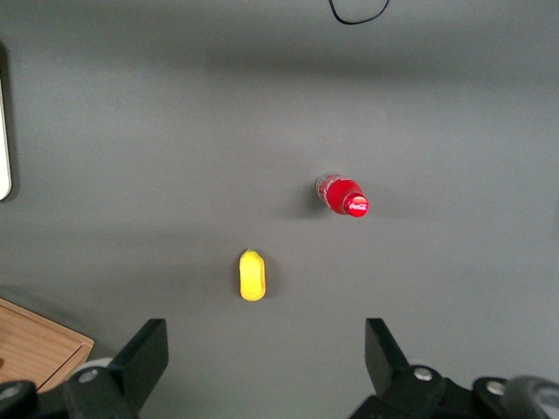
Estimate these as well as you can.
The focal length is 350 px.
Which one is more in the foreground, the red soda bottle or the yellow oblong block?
The red soda bottle
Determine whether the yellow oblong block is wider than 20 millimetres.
Yes
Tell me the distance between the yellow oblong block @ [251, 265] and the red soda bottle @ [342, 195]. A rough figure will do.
205 millimetres
